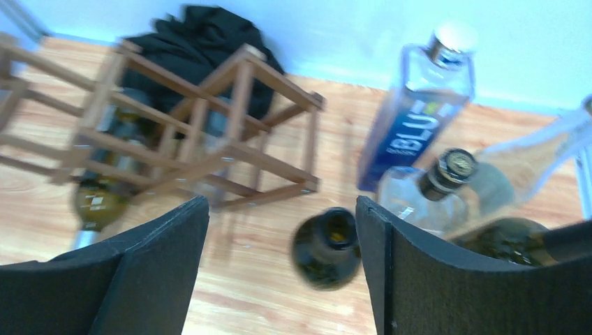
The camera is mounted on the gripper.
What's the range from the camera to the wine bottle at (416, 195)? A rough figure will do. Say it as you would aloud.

Twenty-eight centimetres.

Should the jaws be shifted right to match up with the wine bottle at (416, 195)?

Yes.

